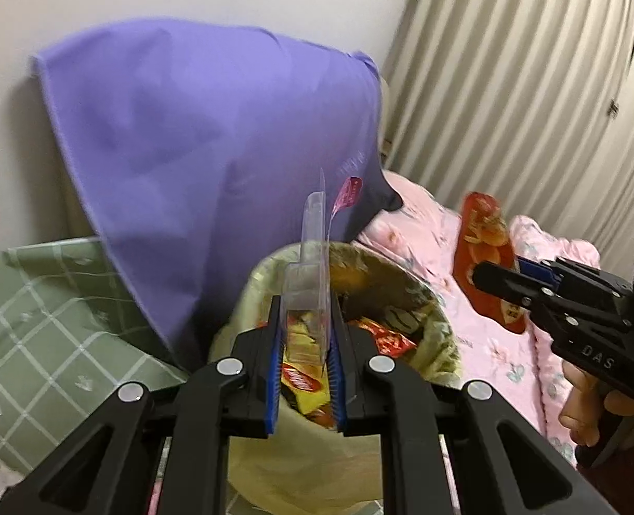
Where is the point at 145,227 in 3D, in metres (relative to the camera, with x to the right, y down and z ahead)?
(-0.149, -0.024, 0.249)

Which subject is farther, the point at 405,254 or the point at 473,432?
the point at 405,254

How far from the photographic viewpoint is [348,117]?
65.6cm

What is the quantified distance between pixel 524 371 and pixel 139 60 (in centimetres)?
119.0

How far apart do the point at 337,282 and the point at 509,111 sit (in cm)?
183.9

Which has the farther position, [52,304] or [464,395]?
[52,304]

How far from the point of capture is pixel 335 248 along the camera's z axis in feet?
1.098

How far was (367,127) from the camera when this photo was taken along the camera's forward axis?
0.823 meters

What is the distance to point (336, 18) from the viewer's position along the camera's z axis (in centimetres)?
67.3

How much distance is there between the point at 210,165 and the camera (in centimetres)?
28.2

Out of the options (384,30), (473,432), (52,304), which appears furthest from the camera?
(384,30)

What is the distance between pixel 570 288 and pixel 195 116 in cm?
34.2

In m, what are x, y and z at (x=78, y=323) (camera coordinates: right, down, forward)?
(-0.227, 0.069, 0.240)

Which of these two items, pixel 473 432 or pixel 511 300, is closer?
pixel 473 432

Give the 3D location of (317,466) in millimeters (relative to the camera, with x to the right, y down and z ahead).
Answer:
(2, 150, 192)

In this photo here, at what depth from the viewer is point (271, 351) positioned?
0.288 feet

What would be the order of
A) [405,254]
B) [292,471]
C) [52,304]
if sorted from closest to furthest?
[292,471]
[52,304]
[405,254]

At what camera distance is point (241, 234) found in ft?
1.173

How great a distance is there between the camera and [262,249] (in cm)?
42.1

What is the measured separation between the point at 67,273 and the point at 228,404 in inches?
10.76

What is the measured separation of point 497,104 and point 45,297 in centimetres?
208.3

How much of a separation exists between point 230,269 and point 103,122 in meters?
0.213

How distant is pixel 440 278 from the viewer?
107.6 cm
